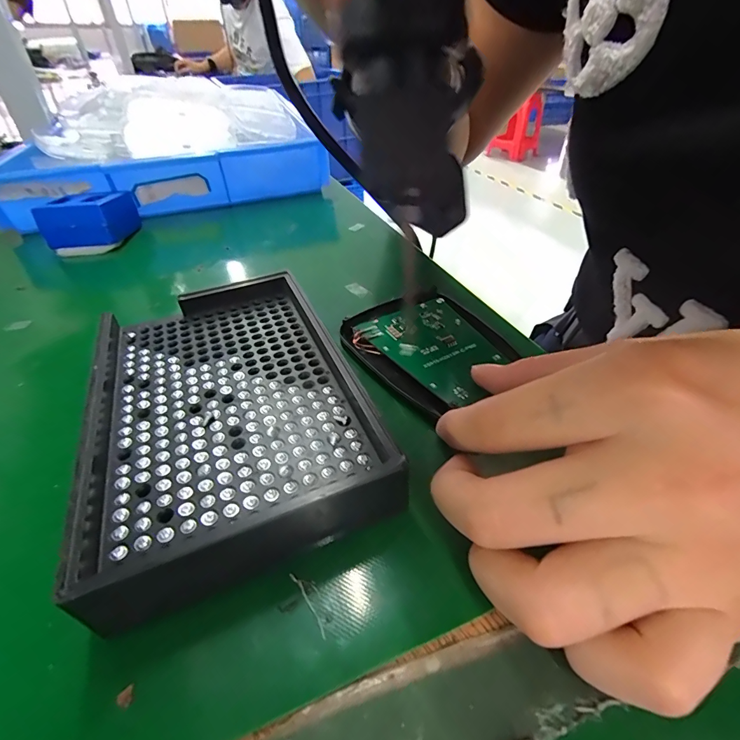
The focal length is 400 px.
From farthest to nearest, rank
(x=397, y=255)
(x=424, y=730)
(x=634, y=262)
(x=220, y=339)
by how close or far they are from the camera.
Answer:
(x=397, y=255) > (x=634, y=262) > (x=220, y=339) > (x=424, y=730)

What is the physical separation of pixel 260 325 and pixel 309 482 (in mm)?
94

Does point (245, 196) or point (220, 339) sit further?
point (245, 196)

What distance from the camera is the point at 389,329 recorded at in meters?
0.20

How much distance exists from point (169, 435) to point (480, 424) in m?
0.10

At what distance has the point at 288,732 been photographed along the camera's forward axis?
0.09m

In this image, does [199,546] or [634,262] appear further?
[634,262]

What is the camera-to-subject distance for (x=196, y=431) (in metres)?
0.14

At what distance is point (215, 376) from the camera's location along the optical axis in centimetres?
16.4

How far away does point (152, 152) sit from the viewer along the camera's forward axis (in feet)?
1.31

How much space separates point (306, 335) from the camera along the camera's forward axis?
0.18 metres

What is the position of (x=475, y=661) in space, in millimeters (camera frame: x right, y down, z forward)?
(26, 71, 98)

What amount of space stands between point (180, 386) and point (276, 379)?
0.04 m

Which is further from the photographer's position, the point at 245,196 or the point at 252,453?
the point at 245,196

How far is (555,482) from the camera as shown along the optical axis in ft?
0.30

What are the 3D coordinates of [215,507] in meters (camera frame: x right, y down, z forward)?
(-0.045, 0.040, 0.118)

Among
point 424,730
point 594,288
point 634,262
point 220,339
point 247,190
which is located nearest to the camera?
point 424,730

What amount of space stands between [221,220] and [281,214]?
56 millimetres

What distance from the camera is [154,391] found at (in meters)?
0.16

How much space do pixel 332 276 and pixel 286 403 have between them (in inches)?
11.74

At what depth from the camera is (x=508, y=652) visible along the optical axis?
0.325ft

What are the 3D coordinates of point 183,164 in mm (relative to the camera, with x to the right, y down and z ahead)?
(-151, -166, 325)

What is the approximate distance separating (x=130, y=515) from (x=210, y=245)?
12.70 inches
